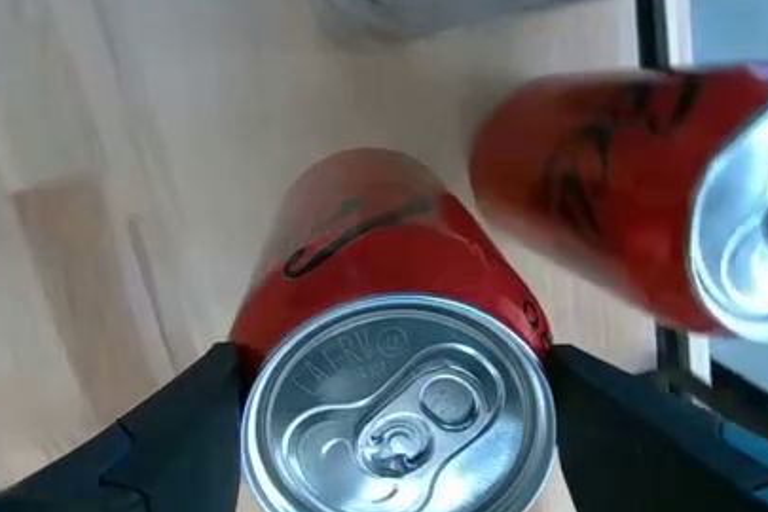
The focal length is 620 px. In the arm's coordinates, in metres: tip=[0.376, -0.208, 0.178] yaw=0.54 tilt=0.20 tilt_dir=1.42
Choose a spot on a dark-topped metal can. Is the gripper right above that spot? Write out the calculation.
Dark-topped metal can: at (389, 329)
Where the gripper would land: (414, 368)
Gap right in the picture ≈ -0.006 m
Gap up in the picture ≈ 0.011 m
Picture right, in the arm's axes = (cos(yaw), sin(yaw)) = (cos(0.54), sin(0.54)) = (0.858, 0.514)
Picture up, in the arm's axes = (-sin(yaw), cos(yaw)) = (-0.514, 0.858)
Move = gap right × picture right + gap up × picture up = -0.006 × (0.858, 0.514) + 0.011 × (-0.514, 0.858) = (-0.011, 0.006) m
Goal = tip + move = (0.376, -0.208) + (-0.011, 0.006) = (0.365, -0.202) m
Distance to move = √((-0.011)² + 0.006²) = 0.013 m
Lined up (within 0.02 m)? 0.013 < 0.02, so yes
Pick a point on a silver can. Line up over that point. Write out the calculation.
Silver can: at (399, 450)
Where the gripper would land: (414, 368)
Gap right in the picture ≈ -0.004 m
Gap up in the picture ≈ -0.012 m
Picture right, in the arm's axes = (cos(yaw), sin(yaw)) = (cos(0.54), sin(0.54)) = (0.858, 0.514)
Picture up, in the arm's axes = (-sin(yaw), cos(yaw)) = (-0.514, 0.858)
Move = gap right × picture right + gap up × picture up = -0.004 × (0.858, 0.514) + (-0.012) × (-0.514, 0.858) = (0.003, -0.012) m
Goal = tip + move = (0.376, -0.208) + (0.003, -0.012) = (0.379, -0.220) m
Distance to move = √(0.003² + (-0.012)²) = 0.012 m
Lined up before the move (within 0.02 m)? 0.012 < 0.02, so yes
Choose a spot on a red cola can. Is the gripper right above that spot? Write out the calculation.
Red cola can: at (710, 184)
Where the gripper would land: (414, 368)
Gap right in the picture ≈ 0.063 m
Gap up in the picture ≈ 0.031 m
Picture right, in the arm's axes = (cos(yaw), sin(yaw)) = (cos(0.54), sin(0.54)) = (0.858, 0.514)
Picture up, in the arm's axes = (-sin(yaw), cos(yaw)) = (-0.514, 0.858)
Move = gap right × picture right + gap up × picture up = 0.063 × (0.858, 0.514) + 0.031 × (-0.514, 0.858) = (0.038, 0.059) m
Goal = tip + move = (0.376, -0.208) + (0.038, 0.059) = (0.414, -0.149) m
Distance to move = √(0.038² + 0.059²) = 0.070 m
Lined up (within 0.02 m)? 0.070 ≥ 0.02, so no
